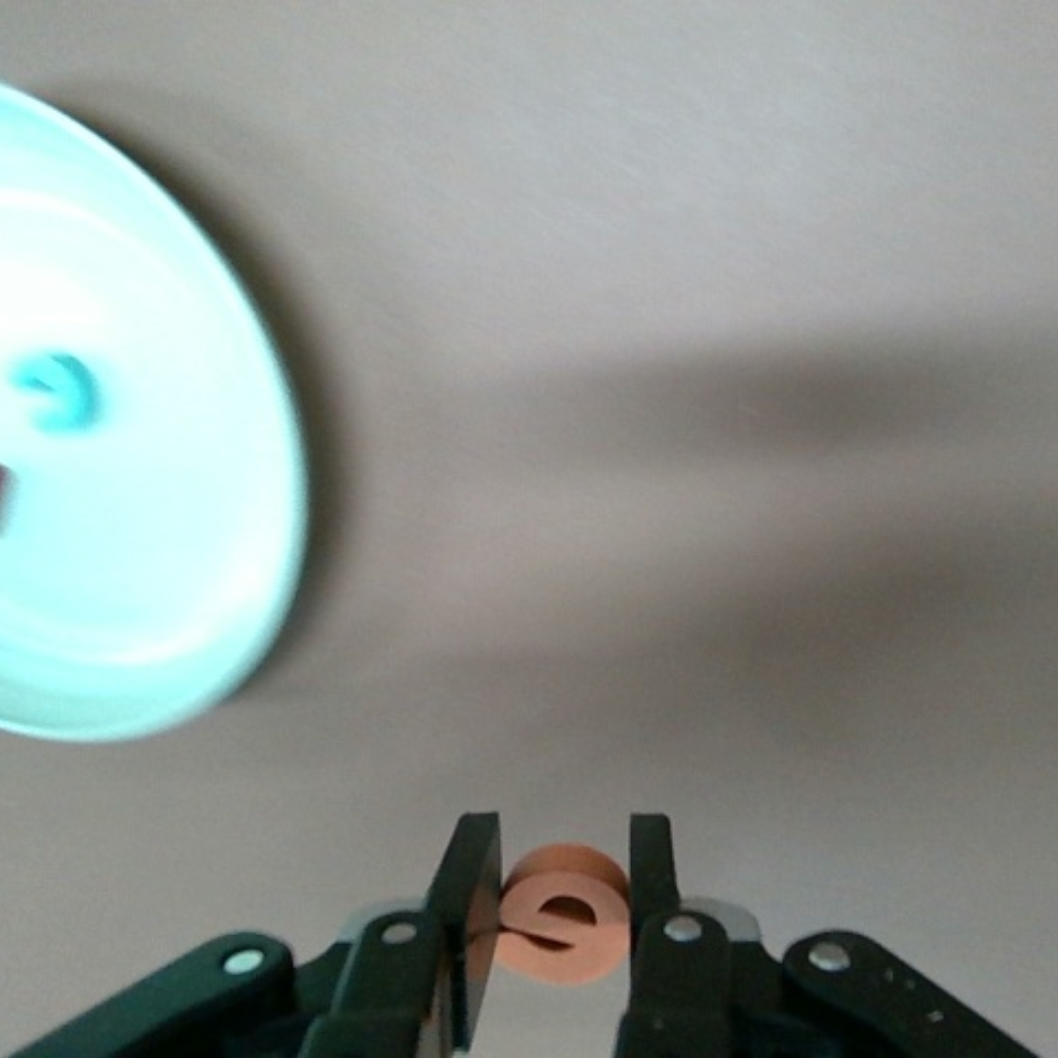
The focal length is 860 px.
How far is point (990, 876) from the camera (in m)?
0.275
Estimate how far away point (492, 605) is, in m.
0.270
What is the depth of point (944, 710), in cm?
26.0
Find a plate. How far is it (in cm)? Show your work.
Pixel: (91, 353)
Endpoints: (105, 144), (105, 739)
Size in the image = 739 - 144 = 595 px
Actual size: about 18.0 cm
Distance from the camera = focal length * actual size / size in the image = 860 * 18.0 / 595 = 26.0 cm
